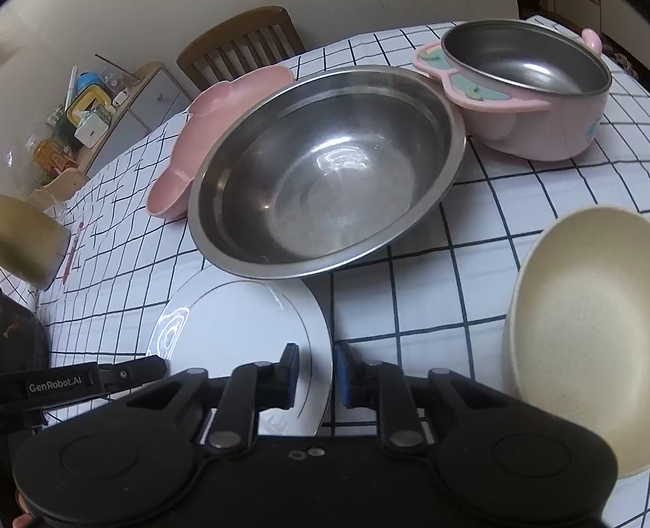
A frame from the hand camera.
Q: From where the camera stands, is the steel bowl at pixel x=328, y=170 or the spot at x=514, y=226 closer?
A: Closer: the spot at x=514, y=226
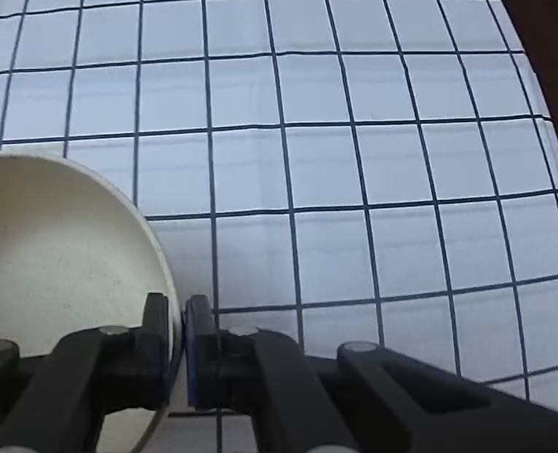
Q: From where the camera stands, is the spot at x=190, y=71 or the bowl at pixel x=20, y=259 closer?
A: Closer: the bowl at pixel x=20, y=259
